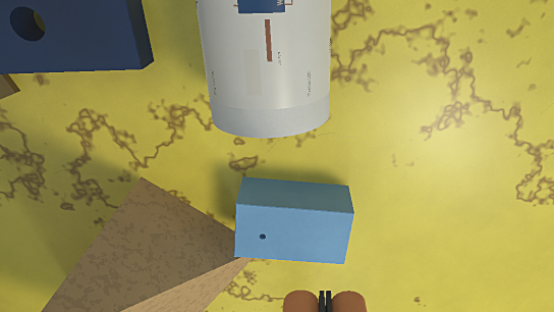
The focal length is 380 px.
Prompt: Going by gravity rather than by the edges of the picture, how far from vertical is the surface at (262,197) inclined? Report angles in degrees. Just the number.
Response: 0

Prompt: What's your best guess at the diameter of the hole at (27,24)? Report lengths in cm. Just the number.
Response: 1.8

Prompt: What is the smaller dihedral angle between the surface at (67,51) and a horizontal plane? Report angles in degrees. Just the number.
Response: 0

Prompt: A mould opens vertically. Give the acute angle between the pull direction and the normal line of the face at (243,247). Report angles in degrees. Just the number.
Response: 0

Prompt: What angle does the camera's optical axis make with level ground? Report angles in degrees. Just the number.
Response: 63

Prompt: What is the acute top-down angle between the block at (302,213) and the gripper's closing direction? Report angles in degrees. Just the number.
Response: 5

